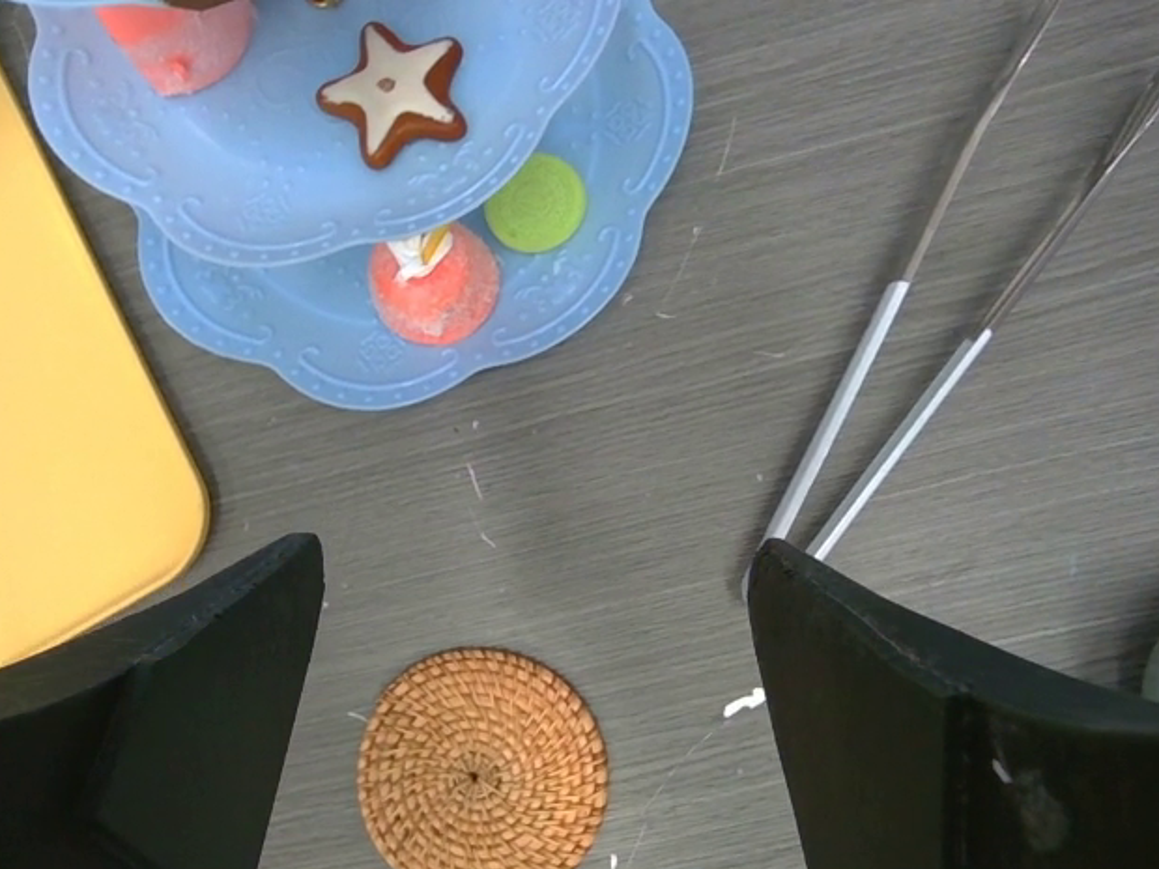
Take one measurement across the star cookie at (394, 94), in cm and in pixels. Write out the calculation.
True size ~ 4.3 cm
Edges: (318, 99), (449, 92)
Size in the image = sqrt((449 - 318)**2 + (99 - 92)**2) = 131 px
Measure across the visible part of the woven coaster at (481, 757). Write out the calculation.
True size ~ 10.5 cm
Edges: (359, 772), (606, 772)
Size in the image = 606 - 359 = 247 px
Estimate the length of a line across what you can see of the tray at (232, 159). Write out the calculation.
True size ~ 16.2 cm
Edges: (43, 133), (541, 133)
Size in the image = 541 - 43 = 498 px
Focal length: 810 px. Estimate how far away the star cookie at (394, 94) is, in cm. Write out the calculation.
Distance from the camera = focal length * true size / size in the image = 810 * 4.3 / 131 = 26.6 cm
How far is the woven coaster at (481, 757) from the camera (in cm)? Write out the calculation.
Distance from the camera = focal length * true size / size in the image = 810 * 10.5 / 247 = 34.4 cm
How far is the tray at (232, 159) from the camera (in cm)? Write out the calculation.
Distance from the camera = focal length * true size / size in the image = 810 * 16.2 / 498 = 26.3 cm
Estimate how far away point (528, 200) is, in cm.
34.9
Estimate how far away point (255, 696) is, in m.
0.12
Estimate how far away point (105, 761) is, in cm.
7.8
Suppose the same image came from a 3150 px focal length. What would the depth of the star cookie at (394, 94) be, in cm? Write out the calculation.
Distance from the camera = focal length * true size / size in the image = 3150 * 4.3 / 131 = 103.4 cm
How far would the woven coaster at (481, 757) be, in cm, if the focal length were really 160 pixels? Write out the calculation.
Distance from the camera = focal length * true size / size in the image = 160 * 10.5 / 247 = 6.8 cm
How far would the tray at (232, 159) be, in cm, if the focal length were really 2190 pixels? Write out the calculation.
Distance from the camera = focal length * true size / size in the image = 2190 * 16.2 / 498 = 71.2 cm
